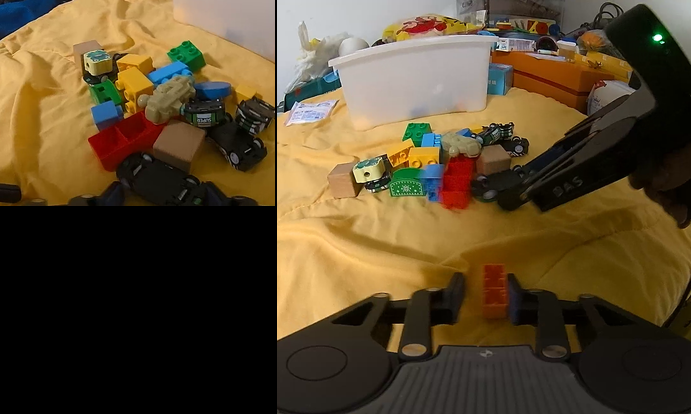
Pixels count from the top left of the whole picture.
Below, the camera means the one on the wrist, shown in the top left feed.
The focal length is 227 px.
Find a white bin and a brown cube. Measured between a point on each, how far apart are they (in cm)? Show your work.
White bin: pixel (257, 6), depth ≈ 22.7 cm
Brown cube: pixel (179, 147), depth ≈ 15.4 cm
Difference in the image plane ≈ 19.3 cm
Depth difference = 22.7 - 15.4 = 7.3 cm
Total distance = √(difference in the image plane² + depth difference²) = √(19.3² + 7.3²) = 20.6 cm
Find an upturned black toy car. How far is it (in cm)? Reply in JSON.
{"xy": [163, 188], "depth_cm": 14.9}
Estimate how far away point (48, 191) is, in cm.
15.3
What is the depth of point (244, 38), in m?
0.274
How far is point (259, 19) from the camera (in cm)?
23.8
